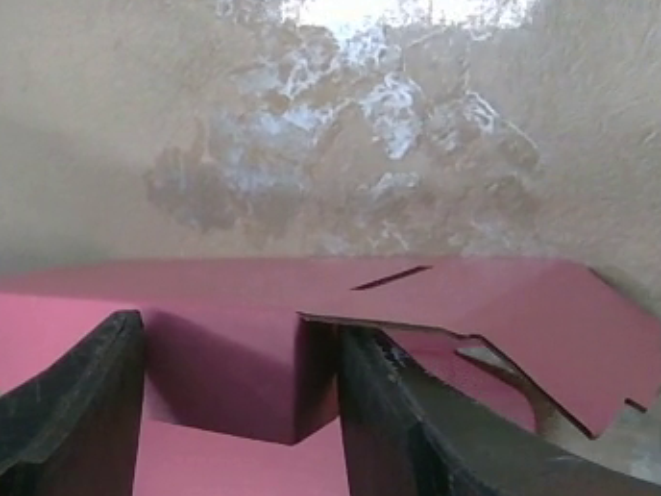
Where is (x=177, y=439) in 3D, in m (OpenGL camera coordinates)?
(-0.051, -0.064, -0.250)

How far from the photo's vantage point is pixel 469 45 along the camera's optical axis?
0.189 meters

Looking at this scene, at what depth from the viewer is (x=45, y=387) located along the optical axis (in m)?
0.099

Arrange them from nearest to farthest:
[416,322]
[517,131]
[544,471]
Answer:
[544,471] < [416,322] < [517,131]

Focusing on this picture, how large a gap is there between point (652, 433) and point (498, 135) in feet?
0.254

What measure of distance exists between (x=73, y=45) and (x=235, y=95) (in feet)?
0.239

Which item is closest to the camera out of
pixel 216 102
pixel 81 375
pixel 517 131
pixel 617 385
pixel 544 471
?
pixel 544 471

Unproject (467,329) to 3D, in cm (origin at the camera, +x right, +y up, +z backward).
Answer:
(2.2, -1.3, -12.8)

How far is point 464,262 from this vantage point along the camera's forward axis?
18.8 cm

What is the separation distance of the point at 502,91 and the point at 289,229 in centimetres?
7.2

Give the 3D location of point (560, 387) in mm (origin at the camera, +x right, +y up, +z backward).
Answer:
(39, -24, -134)

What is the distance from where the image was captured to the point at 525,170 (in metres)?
0.187

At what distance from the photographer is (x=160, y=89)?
24.0cm

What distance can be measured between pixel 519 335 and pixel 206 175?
0.417 feet

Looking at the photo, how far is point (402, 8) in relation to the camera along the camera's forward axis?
19.6 cm

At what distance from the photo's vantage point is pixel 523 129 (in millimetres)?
186

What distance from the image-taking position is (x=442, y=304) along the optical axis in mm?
143

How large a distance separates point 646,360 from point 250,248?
113 millimetres

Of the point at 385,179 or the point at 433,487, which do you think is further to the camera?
the point at 385,179

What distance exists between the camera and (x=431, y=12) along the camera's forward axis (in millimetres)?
193

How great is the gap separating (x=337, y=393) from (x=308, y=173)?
87mm

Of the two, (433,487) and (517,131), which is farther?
(517,131)

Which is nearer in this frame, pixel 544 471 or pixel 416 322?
pixel 544 471
